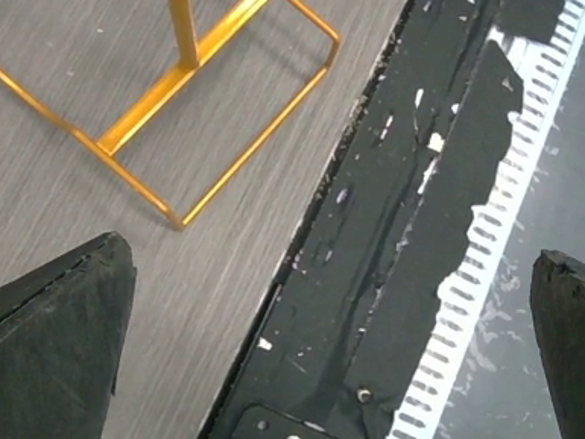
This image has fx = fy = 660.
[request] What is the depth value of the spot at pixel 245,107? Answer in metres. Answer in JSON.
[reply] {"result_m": 0.437}
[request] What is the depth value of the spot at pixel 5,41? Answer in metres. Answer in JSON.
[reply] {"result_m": 0.425}
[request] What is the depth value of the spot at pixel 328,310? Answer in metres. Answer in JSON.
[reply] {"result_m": 0.424}
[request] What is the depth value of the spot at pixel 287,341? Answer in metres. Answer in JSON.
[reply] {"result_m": 0.419}
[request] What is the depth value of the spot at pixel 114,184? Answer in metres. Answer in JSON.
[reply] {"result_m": 0.421}
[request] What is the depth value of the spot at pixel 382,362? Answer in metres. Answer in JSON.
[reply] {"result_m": 0.422}
